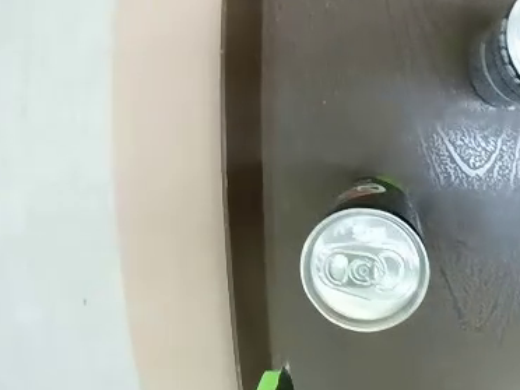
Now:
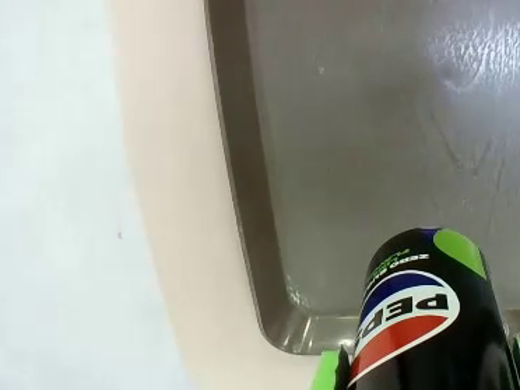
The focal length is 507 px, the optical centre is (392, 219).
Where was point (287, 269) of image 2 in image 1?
out of view
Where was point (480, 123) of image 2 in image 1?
[488, 281]
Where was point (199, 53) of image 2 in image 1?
[208, 180]
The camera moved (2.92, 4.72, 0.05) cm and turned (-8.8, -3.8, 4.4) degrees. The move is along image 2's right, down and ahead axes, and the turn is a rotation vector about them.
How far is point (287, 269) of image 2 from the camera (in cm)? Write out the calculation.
In image 1: out of view, so can't triangulate
Estimated depth ≈ 37.4 cm
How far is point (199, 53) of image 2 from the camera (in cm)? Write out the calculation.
In image 1: (208, 180)
Lens distortion: too large to triangulate
Estimated depth ≈ 31.8 cm
